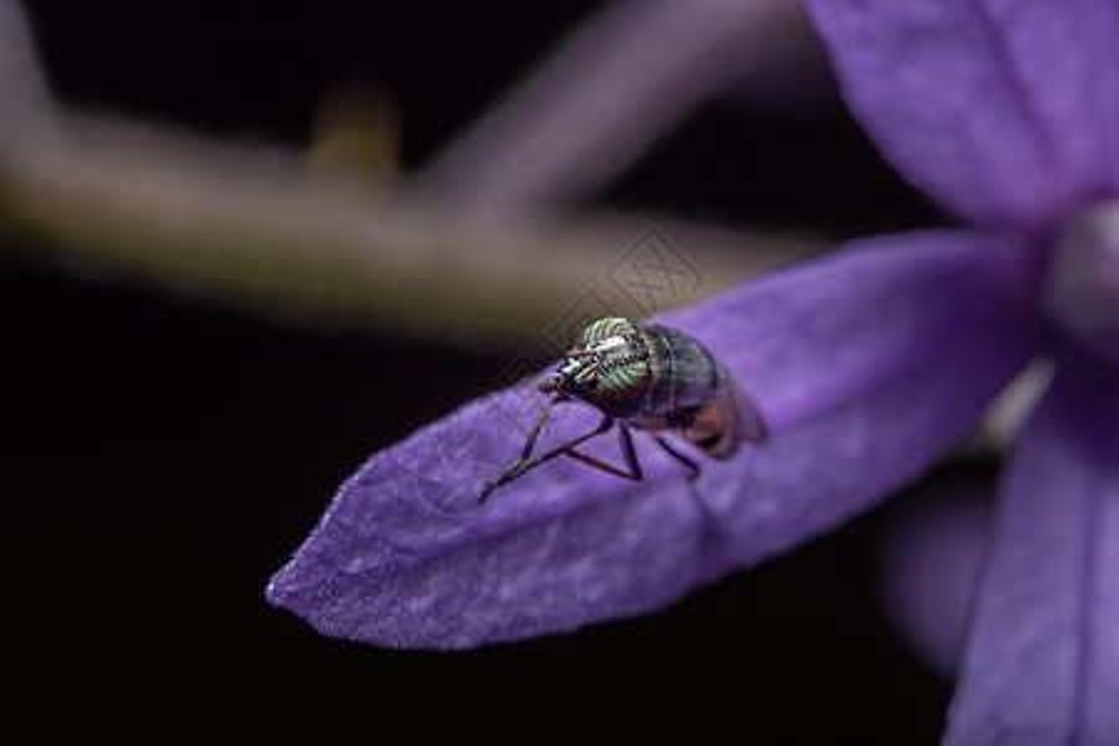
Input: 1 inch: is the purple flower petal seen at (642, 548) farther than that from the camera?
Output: Yes
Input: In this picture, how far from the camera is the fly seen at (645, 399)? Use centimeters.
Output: 6.3 centimeters
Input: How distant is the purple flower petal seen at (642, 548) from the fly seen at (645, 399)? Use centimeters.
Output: 0.9 centimeters
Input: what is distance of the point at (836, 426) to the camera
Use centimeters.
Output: 7.5 centimeters
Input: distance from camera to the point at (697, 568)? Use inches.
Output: 2.8 inches
